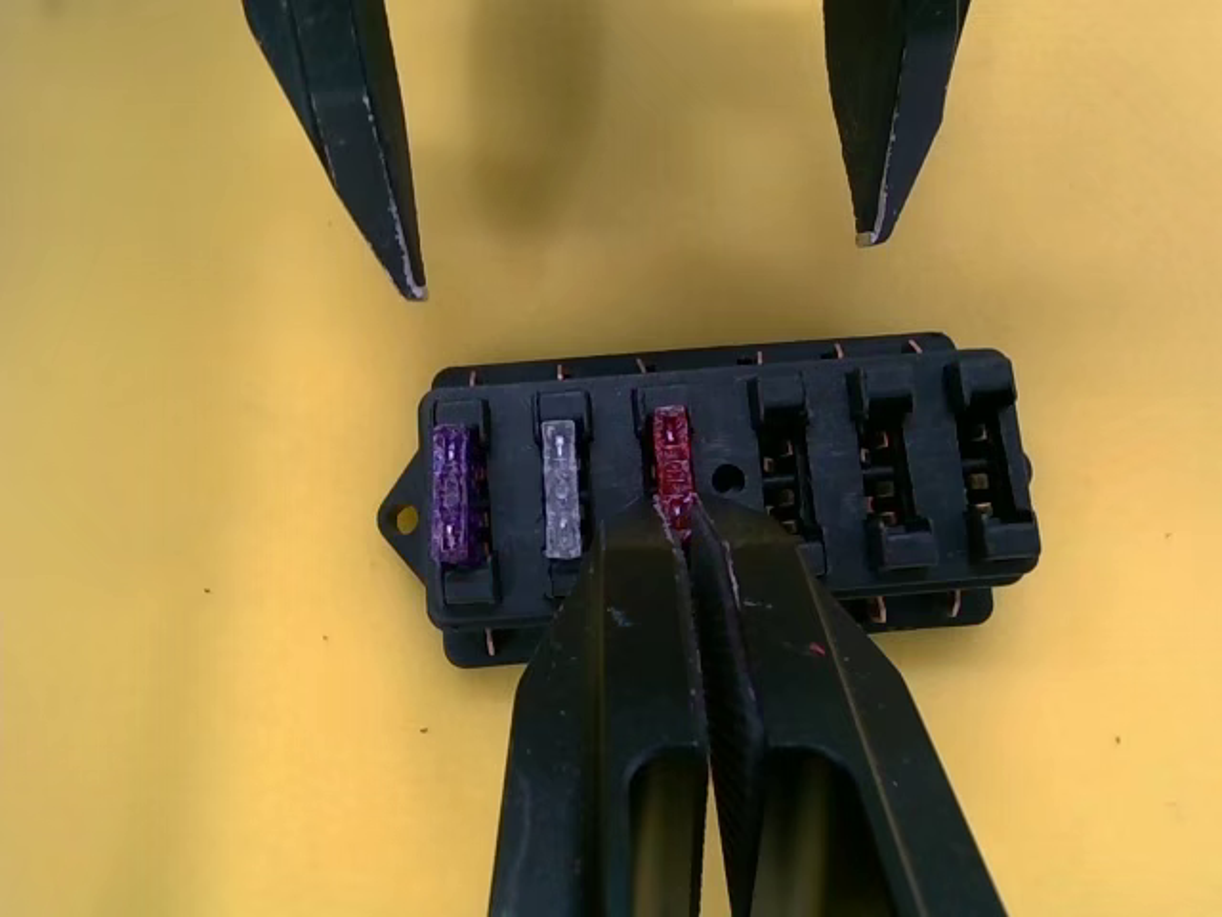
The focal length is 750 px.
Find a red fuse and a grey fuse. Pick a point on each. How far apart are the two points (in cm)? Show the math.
Red fuse: at (671, 444), depth ≈ 10.9 cm
Grey fuse: at (564, 491), depth ≈ 10.7 cm
Gap in the image plane ≈ 1.7 cm
Depth gap = 10.9 - 10.7 = 0.2 cm
Total distance = √(gap in the image plane² + depth gap²) = √(1.7² + 0.2²) = 1.7 cm
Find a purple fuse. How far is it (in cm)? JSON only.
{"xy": [453, 491], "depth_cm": 10.6}
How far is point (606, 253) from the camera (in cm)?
14.6
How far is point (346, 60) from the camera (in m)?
0.098
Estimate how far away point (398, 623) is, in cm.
13.1
